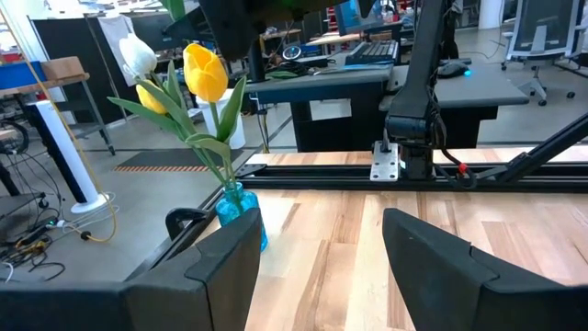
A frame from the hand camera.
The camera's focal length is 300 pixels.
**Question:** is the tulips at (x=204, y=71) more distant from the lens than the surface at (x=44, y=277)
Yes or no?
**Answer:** no

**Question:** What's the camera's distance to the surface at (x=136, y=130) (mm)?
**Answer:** The depth is 4543 mm.

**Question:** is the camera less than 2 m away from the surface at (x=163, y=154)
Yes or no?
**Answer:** no

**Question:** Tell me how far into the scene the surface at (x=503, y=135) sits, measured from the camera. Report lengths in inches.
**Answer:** I'd say 98.9 in.

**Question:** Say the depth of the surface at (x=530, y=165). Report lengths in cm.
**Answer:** I'd estimate 46.3 cm.

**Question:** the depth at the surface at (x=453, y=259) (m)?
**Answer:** Its depth is about 0.067 m.

